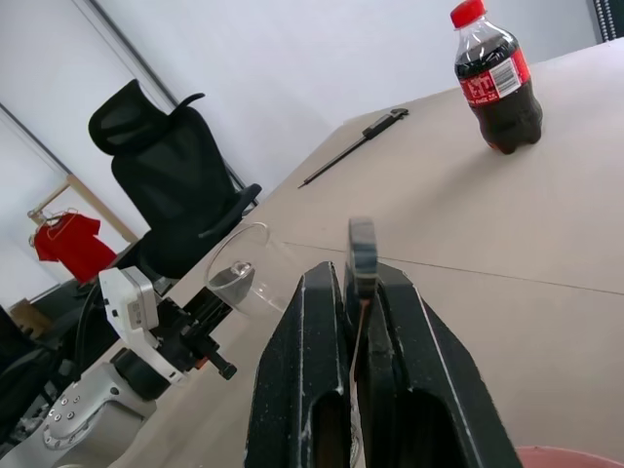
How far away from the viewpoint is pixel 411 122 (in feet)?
2.087

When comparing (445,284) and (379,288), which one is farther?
(445,284)

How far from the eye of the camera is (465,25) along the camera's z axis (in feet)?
1.182

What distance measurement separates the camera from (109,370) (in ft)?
1.021

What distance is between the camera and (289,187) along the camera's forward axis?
76.9 centimetres

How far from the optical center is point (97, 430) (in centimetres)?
28.7

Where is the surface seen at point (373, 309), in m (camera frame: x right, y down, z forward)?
(0.013, 0.014, 0.074)

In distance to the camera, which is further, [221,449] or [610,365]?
[221,449]

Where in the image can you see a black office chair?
(175,175)

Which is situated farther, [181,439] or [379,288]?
[181,439]

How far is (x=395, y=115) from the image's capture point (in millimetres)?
686

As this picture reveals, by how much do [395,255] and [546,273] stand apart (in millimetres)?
144

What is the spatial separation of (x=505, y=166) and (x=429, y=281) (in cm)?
16.1

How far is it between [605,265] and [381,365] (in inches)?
10.08

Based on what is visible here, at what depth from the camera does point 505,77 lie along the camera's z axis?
0.358 metres

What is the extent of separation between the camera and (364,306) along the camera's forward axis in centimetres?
6.8

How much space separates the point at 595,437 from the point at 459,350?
0.578ft

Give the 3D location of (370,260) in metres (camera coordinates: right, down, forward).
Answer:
(0.011, 0.005, 0.066)
